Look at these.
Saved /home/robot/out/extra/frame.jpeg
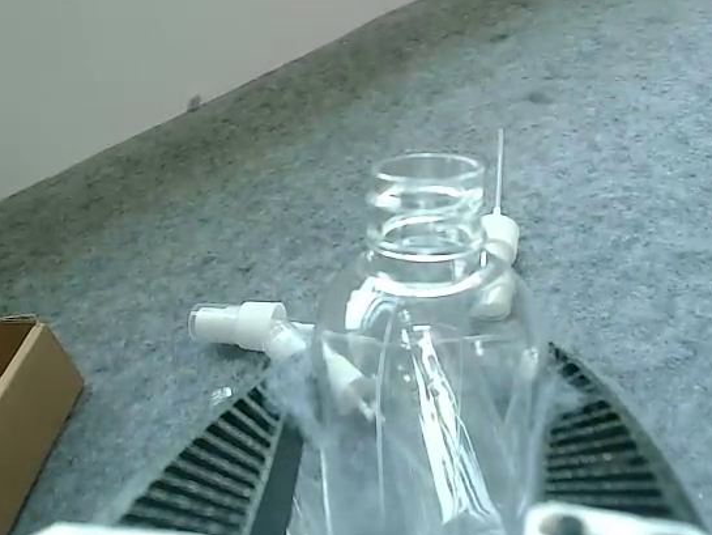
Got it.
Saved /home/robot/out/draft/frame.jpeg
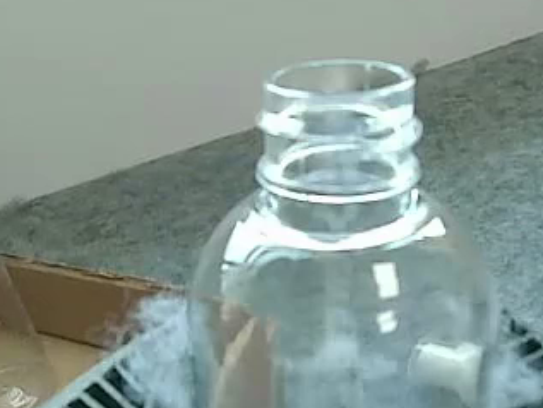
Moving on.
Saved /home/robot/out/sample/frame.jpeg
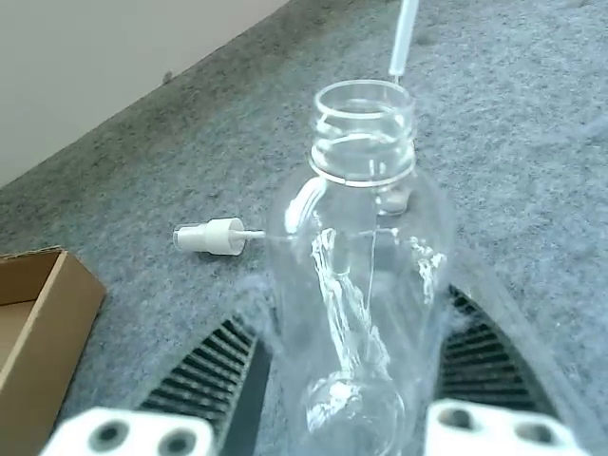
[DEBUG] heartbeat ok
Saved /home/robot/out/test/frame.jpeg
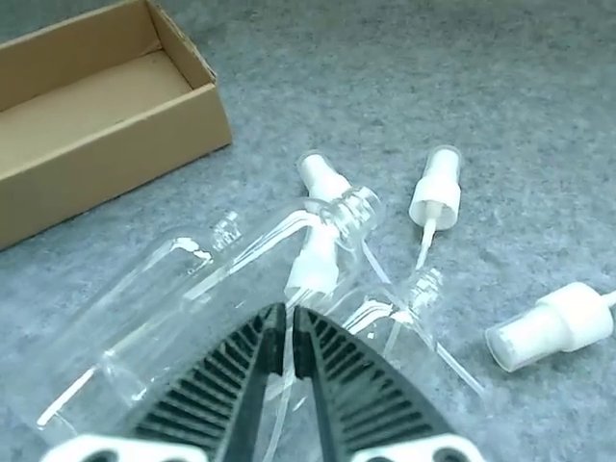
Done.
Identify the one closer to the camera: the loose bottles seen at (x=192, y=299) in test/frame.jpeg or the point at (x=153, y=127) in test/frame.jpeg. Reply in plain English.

The nearer one is the loose bottles seen at (x=192, y=299) in test/frame.jpeg.

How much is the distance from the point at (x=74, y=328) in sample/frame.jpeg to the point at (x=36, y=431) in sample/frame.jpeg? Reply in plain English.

Somewhere around 53 millimetres.

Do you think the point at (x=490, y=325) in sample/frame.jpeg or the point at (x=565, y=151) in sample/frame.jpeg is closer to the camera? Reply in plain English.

The point at (x=490, y=325) in sample/frame.jpeg is closest.

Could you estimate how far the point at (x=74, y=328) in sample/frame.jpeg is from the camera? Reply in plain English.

235 millimetres, roughly.

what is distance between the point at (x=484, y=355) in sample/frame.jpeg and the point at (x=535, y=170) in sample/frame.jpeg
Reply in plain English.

Straight line: 179 millimetres.

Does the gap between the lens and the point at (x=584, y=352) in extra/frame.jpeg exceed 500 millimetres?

No.

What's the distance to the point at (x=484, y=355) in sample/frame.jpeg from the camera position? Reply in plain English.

Maybe 94 millimetres.

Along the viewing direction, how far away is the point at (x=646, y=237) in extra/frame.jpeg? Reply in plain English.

The camera is 279 millimetres from the point at (x=646, y=237) in extra/frame.jpeg.

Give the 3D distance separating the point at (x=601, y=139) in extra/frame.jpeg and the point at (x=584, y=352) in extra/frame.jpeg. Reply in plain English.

Roughly 164 millimetres.

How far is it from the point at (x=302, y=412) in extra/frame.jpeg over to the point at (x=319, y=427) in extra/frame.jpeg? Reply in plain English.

Estimated: 5 millimetres.

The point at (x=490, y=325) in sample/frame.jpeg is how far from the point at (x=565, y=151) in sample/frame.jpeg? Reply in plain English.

Roughly 185 millimetres in a straight line.

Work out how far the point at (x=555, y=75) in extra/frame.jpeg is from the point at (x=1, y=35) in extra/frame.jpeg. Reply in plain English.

~369 millimetres

